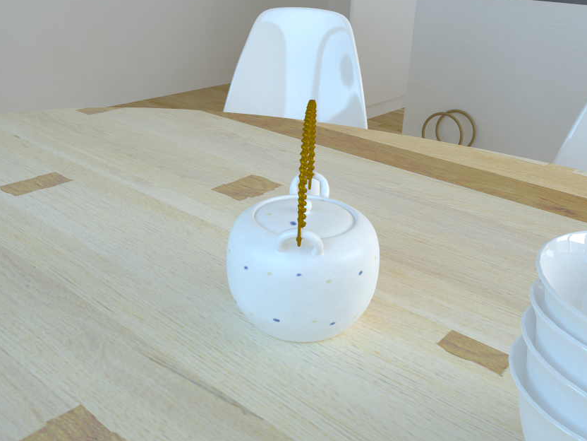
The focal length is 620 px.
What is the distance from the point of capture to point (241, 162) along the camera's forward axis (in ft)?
3.38

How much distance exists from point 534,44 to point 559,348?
1996 millimetres

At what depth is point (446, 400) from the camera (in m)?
0.52

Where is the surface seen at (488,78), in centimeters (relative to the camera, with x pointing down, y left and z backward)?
(-52, -72, -228)

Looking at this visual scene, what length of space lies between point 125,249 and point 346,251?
12.4 inches

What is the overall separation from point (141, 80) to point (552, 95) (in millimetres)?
2862

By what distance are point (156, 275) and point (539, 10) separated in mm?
1886

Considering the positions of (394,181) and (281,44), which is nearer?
(394,181)

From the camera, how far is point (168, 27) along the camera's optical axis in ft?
13.9

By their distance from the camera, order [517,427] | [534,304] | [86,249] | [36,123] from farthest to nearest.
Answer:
1. [36,123]
2. [86,249]
3. [517,427]
4. [534,304]

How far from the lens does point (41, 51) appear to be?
360cm

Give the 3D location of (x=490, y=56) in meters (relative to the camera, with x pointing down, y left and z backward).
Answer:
(-0.60, -0.72, -2.25)

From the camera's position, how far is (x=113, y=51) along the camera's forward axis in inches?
156

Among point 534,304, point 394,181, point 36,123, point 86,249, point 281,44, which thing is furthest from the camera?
point 281,44

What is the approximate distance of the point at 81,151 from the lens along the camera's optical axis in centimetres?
105

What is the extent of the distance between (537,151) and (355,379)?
1.94 m

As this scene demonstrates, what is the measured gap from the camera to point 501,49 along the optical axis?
2.22 m

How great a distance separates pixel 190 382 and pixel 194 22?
13.8 feet

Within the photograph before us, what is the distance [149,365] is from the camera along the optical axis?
0.55 metres

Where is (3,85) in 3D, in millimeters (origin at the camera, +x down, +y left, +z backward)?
(-764, 1643, -3489)

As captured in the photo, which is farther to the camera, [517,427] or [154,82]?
[154,82]

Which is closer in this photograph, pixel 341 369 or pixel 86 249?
pixel 341 369

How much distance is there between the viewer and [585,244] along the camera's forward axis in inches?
17.8
